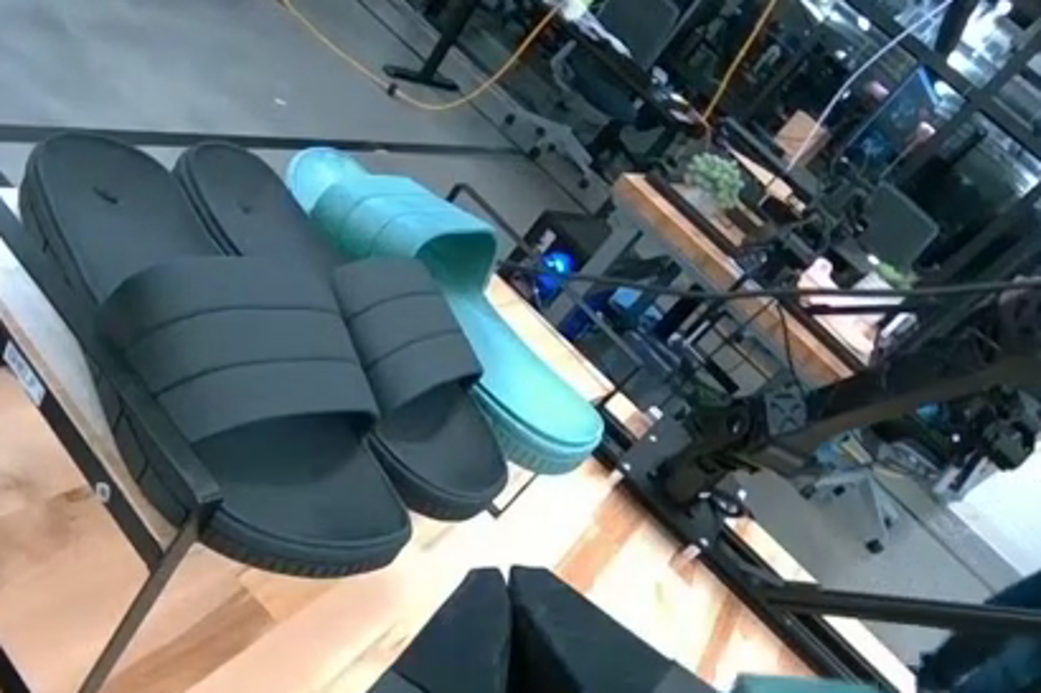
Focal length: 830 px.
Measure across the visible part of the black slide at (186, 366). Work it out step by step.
Real size ~ 9.9 cm
Opposite edges: (104, 405), (335, 297)
Size in the image = sqrt((335 - 104)**2 + (405 - 297)**2) = 255 px
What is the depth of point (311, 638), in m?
0.490
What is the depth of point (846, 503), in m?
3.608
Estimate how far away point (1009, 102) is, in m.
3.647
